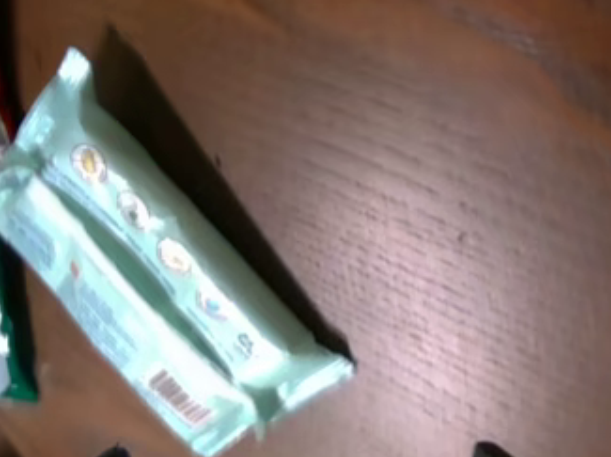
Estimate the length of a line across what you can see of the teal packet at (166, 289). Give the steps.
Real size ≈ 12.9 cm
Endpoints: (23, 126), (279, 419)
Size in pixels = √((279 - 23)² + (419 - 126)²) = 389 px
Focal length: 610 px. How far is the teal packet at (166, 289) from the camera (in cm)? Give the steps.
Distance = focal length × real size / size in pixels = 610 × 12.9 / 389 = 20.2 cm
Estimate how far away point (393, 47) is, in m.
0.15
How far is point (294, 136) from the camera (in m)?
0.17
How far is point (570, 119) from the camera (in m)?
0.14
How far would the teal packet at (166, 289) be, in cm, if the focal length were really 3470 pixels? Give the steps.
Distance = focal length × real size / size in pixels = 3470 × 12.9 / 389 = 115.1 cm
